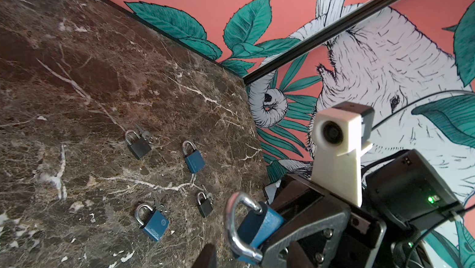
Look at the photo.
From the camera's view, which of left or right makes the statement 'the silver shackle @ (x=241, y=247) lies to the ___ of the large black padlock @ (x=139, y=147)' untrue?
Left.
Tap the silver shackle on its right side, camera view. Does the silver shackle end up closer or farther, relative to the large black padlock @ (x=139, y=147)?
Closer.
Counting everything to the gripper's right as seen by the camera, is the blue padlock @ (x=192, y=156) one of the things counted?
No.
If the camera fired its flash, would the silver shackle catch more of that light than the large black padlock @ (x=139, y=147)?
Yes.
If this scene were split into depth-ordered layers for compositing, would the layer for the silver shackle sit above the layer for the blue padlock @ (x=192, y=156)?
Yes.
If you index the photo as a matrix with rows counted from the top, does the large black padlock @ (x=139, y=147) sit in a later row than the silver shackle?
No.
